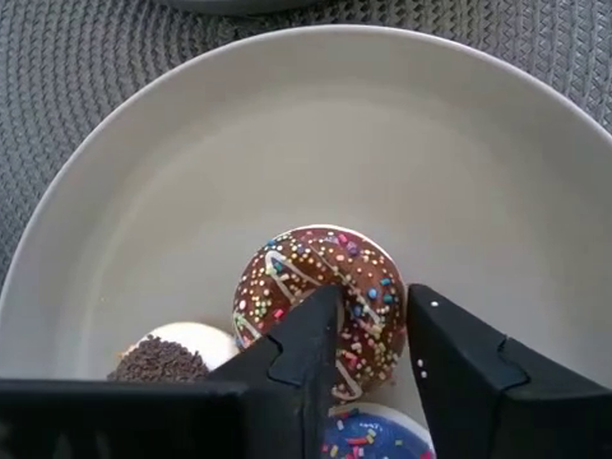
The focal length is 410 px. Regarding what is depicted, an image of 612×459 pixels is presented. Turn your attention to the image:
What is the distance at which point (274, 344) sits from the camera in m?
0.071

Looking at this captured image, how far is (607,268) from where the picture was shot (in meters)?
0.103

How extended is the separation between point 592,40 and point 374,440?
13.2cm

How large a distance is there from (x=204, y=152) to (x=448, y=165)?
80 millimetres

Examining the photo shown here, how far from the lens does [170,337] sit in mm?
116

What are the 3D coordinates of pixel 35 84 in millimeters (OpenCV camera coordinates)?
(-108, -58, 171)

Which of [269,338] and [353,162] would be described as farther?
[353,162]

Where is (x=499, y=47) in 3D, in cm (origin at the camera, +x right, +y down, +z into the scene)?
(6.1, -5.8, 12.7)

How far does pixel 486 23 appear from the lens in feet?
0.422

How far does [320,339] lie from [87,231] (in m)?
0.101

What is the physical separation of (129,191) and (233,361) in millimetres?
96

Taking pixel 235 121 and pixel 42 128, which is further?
pixel 42 128

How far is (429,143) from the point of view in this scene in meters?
0.125

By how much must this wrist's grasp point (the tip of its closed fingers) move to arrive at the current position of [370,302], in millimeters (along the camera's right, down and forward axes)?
(-1, -2, -7)

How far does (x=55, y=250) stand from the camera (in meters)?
0.136

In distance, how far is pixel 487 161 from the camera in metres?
0.119

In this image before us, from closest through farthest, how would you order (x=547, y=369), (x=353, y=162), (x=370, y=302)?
(x=547, y=369) → (x=370, y=302) → (x=353, y=162)

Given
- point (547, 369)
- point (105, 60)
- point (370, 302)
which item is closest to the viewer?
point (547, 369)

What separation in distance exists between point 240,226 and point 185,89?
4.6cm

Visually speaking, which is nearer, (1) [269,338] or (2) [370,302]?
(1) [269,338]

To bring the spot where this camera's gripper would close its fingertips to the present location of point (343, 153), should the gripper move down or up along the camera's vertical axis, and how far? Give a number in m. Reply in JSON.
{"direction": "up", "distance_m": 0.044}

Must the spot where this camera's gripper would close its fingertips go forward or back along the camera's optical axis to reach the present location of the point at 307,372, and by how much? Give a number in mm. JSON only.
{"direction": "back", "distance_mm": 46}

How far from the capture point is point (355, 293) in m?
0.103

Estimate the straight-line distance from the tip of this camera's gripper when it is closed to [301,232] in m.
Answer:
0.027

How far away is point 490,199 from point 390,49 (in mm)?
52

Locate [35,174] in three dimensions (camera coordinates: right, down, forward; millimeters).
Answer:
(-105, -21, 166)

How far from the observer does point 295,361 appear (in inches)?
2.57
